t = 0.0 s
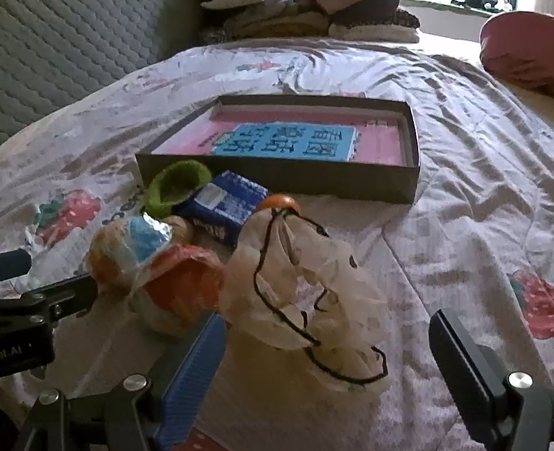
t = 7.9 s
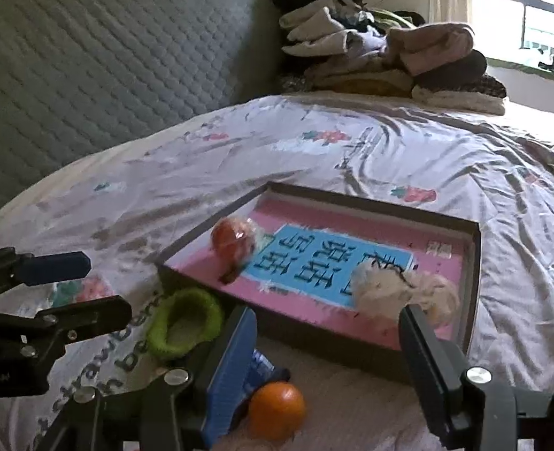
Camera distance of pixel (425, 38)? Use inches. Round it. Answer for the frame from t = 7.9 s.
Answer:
41 inches.
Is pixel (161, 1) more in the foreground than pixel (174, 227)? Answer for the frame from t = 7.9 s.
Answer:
Nope.
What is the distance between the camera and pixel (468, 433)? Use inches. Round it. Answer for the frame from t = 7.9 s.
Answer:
2 inches.
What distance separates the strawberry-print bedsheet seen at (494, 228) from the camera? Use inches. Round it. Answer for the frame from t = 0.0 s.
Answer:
9 inches.
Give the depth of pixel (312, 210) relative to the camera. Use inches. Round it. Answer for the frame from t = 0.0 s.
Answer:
11 inches.
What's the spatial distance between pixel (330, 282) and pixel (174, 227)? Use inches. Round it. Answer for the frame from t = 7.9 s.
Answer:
9 inches.
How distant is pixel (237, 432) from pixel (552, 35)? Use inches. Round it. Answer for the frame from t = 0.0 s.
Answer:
41 inches.
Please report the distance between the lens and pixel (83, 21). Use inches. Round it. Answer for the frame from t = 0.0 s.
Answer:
30 inches.
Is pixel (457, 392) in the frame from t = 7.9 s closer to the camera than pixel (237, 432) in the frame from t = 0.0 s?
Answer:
Yep.
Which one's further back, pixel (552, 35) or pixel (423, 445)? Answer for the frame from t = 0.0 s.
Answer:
Pixel (552, 35).
